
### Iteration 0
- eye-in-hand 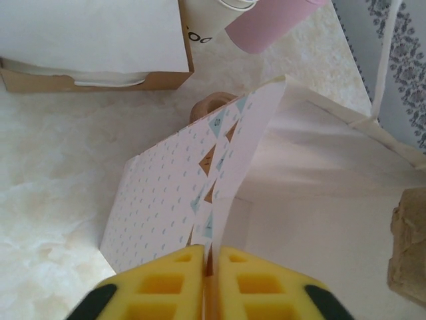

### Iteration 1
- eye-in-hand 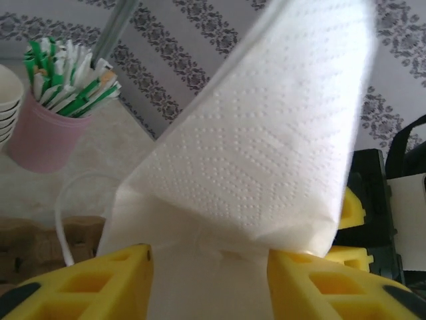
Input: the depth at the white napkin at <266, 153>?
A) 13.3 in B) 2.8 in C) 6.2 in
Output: B
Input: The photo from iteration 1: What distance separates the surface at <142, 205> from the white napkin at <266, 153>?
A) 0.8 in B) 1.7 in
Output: B
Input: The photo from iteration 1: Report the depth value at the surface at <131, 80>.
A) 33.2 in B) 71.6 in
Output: A
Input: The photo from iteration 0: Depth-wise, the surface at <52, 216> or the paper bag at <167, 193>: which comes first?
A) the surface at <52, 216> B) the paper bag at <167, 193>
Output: B
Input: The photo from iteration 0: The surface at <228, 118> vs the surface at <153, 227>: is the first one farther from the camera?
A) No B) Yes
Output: A
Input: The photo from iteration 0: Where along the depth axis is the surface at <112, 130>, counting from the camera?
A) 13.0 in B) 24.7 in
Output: A
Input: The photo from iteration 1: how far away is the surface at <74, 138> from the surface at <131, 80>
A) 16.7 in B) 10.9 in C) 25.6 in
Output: A
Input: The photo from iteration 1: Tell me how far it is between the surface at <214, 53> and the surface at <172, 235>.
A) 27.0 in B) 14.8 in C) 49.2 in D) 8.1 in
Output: A
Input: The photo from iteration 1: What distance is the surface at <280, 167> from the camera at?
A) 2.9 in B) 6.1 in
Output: A
